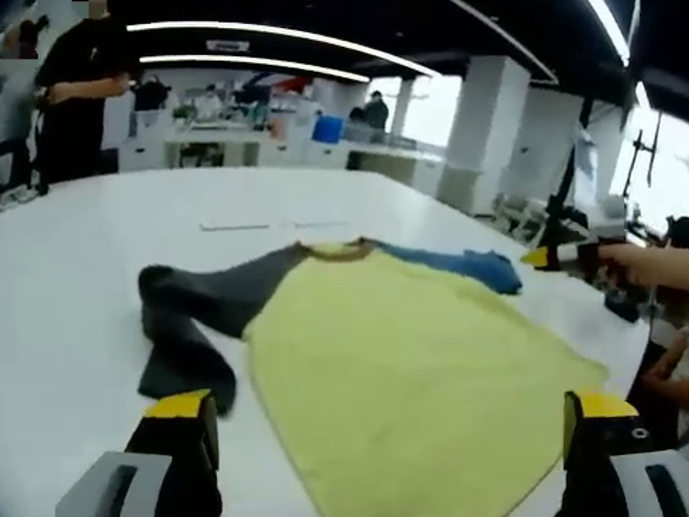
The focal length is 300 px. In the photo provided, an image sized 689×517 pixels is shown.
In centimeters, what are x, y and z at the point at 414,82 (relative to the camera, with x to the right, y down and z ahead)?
(130.3, -360.7, 522.1)

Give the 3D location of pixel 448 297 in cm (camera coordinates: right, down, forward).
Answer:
(14.2, 5.4, 39.1)

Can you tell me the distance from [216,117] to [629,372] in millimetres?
6171

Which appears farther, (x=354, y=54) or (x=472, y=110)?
(x=354, y=54)

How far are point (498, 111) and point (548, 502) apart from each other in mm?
4626

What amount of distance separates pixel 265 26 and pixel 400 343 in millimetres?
5300

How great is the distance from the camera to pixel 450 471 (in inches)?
6.53

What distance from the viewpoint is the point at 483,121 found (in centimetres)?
372.0

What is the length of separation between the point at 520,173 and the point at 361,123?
2892mm

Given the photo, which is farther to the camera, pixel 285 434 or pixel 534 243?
pixel 534 243

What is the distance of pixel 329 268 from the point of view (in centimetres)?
41.9

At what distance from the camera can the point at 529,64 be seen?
3.289 m

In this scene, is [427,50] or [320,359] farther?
[427,50]

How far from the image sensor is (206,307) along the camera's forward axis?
28.5 cm

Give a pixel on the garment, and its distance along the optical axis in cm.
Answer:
[405,389], 24.0 cm

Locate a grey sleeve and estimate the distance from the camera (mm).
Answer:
[186,319], 265 mm

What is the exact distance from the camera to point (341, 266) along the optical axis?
0.427 m

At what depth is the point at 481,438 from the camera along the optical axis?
192 mm

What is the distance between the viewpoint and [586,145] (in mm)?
668
